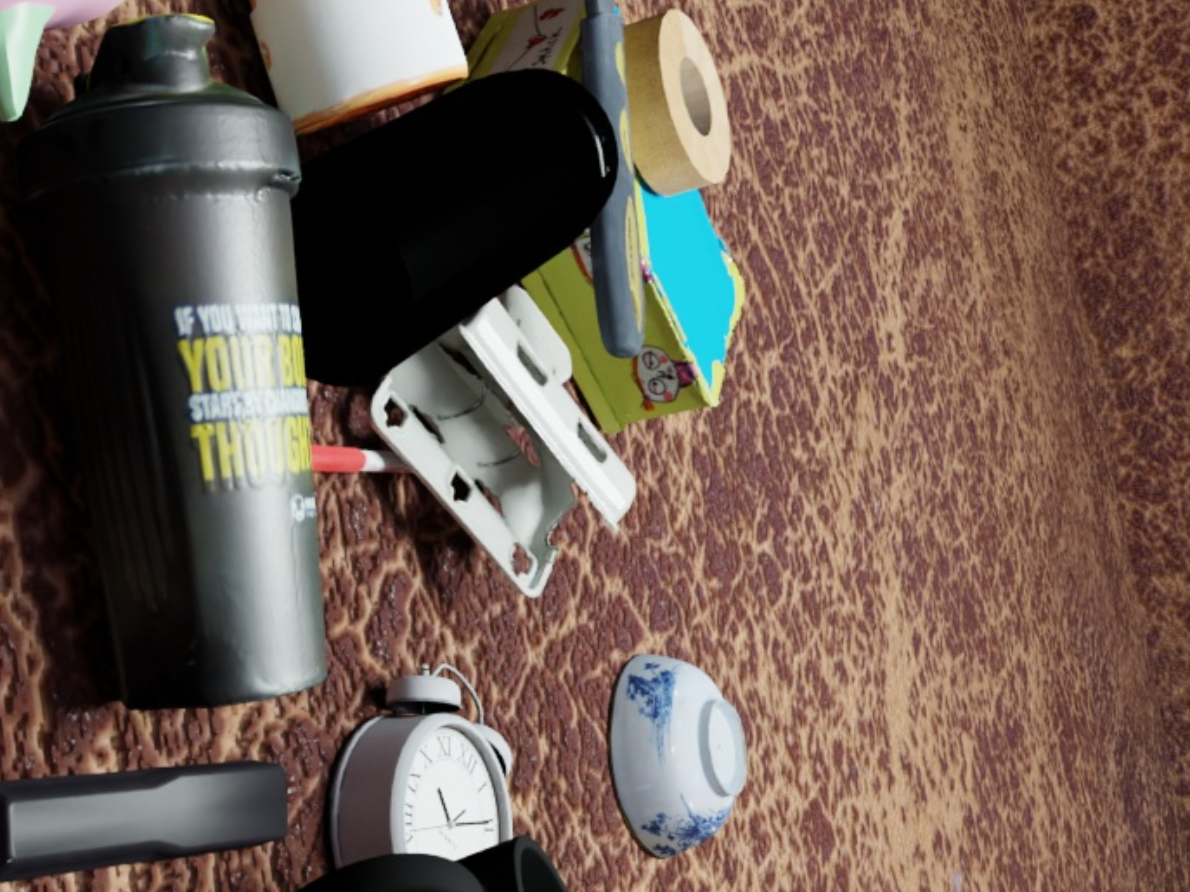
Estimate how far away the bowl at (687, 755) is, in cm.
88.1
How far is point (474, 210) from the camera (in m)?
0.630
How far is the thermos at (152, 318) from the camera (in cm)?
54.1
